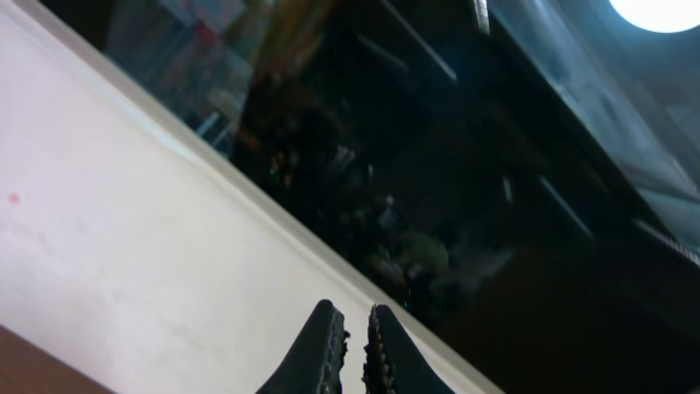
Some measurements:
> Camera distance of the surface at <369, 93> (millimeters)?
~2312 mm.
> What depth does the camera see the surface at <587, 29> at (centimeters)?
~202.1 cm.
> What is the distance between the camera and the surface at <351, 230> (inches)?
~94.8 in.
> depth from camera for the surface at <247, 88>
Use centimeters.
~214.6 cm.
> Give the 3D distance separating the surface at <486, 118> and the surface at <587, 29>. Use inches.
~28.8 in.
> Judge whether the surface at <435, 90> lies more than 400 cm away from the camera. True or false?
False.
